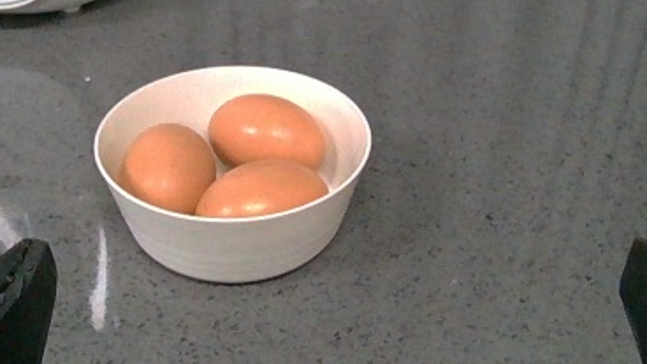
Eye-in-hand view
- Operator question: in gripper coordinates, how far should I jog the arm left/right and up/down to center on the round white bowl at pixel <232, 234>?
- Left 0.022 meters, then down 0.103 meters
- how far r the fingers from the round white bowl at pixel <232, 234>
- Approx. 0.164 meters
